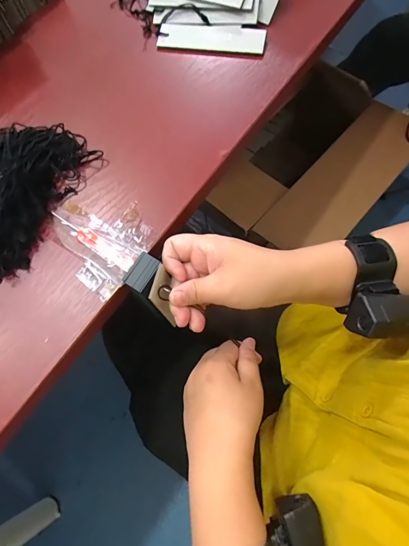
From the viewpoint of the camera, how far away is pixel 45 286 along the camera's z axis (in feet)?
0.98

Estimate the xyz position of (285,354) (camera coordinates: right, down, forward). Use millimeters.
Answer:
(115, 117, 475)

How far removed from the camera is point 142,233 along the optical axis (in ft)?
1.01

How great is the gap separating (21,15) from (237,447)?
572 millimetres

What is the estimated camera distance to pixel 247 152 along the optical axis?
122.7cm

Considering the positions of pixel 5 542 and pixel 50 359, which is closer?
pixel 50 359

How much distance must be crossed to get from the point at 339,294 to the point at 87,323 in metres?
0.22

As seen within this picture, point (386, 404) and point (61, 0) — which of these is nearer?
point (386, 404)

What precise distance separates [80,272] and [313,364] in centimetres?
28.2

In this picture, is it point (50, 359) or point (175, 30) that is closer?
point (50, 359)

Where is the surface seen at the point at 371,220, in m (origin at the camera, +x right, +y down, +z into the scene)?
(0.652, -0.204, 1.292)

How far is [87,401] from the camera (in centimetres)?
97.0

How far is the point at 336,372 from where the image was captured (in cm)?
38.3

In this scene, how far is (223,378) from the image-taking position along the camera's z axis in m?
0.29

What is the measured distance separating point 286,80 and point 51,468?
42.60 inches

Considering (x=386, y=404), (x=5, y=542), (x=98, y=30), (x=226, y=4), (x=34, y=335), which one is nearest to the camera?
(x=386, y=404)

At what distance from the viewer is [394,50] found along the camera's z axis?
0.97 metres

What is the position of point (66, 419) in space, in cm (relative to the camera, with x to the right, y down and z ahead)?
(-39.5, 41.9, 95.1)

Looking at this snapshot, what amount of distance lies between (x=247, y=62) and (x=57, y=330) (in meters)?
0.35

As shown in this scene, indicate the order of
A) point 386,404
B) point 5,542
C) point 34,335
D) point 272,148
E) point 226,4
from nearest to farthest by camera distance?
point 386,404 → point 34,335 → point 226,4 → point 5,542 → point 272,148

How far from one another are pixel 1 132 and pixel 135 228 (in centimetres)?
16.6

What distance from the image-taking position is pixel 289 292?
0.933 ft

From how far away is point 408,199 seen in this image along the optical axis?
49.61 inches
